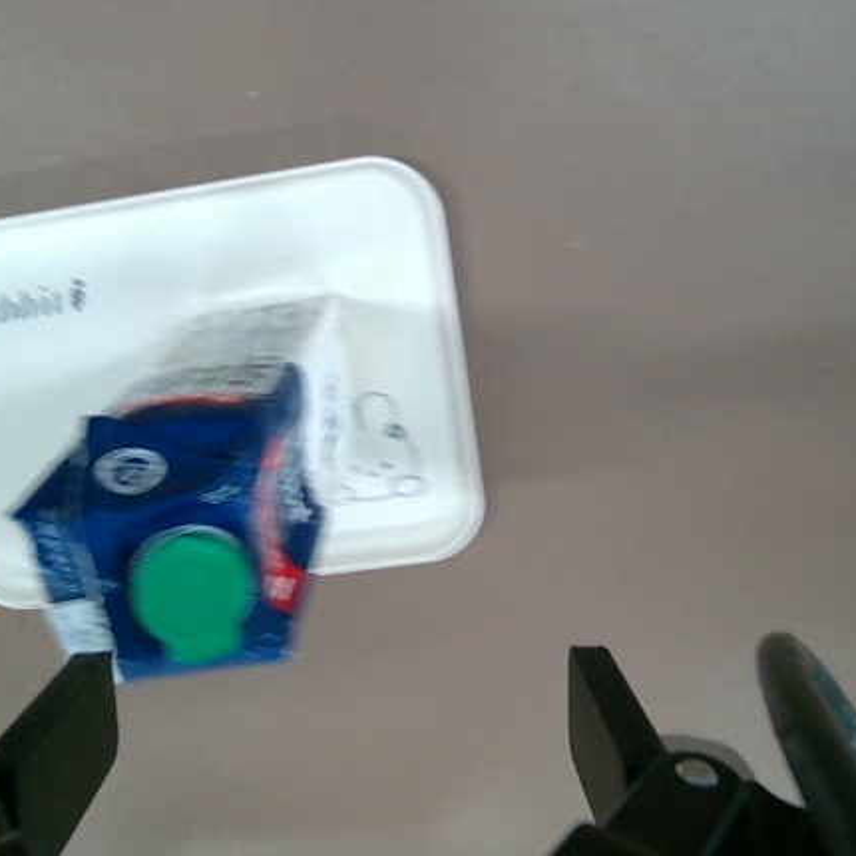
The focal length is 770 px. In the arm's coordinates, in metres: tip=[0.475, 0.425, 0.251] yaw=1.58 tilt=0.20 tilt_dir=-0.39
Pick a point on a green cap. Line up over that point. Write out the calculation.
Green cap: pixel (192, 586)
Where the gripper would land: (403, 355)
Gap right in the image ≈ -0.047 m
Gap up in the image ≈ -0.010 m
Image right, in the arm's axes = (cos(yaw), sin(yaw)) = (cos(1.58), sin(1.58)) = (-0.009, 1.000)
Image up, in the arm's axes = (-sin(yaw), cos(yaw)) = (-1.000, -0.009)
Move = gap right × image right + gap up × image up = -0.047 × (-0.009, 1.000) + (-0.010) × (-1.000, -0.009) = (0.010, -0.047) m
New position = tip + move = (0.475, 0.425) + (0.010, -0.047) = (0.485, 0.378) m
Distance to move = √(0.010² + (-0.047)²) = 0.048 m
Lined up before the move (within 0.02 m)? 0.048 ≥ 0.02, so no
